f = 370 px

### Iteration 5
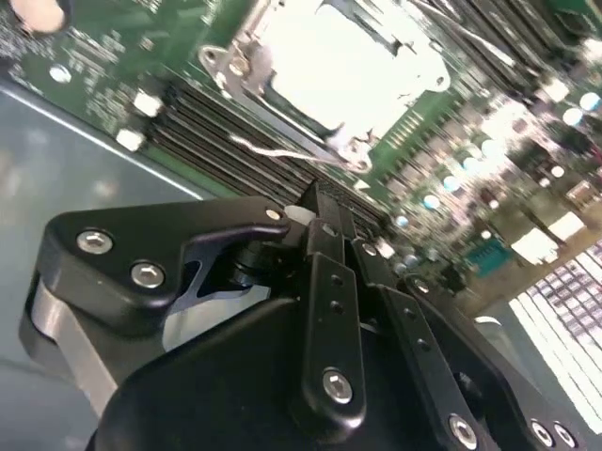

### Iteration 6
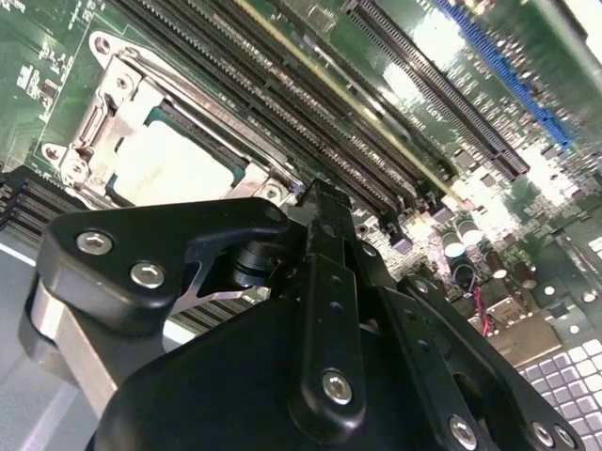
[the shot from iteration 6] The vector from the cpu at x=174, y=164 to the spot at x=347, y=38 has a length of 0.082 meters.
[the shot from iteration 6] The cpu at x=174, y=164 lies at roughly 0.152 meters from the camera.

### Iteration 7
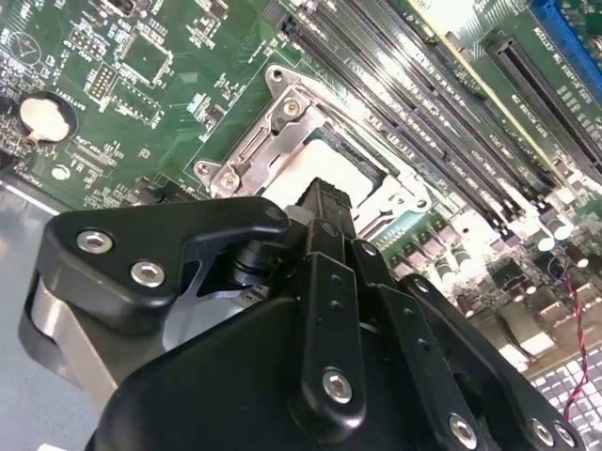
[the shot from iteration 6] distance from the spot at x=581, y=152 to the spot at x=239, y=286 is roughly 0.141 meters
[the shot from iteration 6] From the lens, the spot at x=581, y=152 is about 0.144 meters away.
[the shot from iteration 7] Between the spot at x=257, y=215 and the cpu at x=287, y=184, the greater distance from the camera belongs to the cpu at x=287, y=184.
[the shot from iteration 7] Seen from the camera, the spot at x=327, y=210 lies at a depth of 0.144 meters.
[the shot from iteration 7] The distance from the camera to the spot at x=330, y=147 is 0.169 meters.
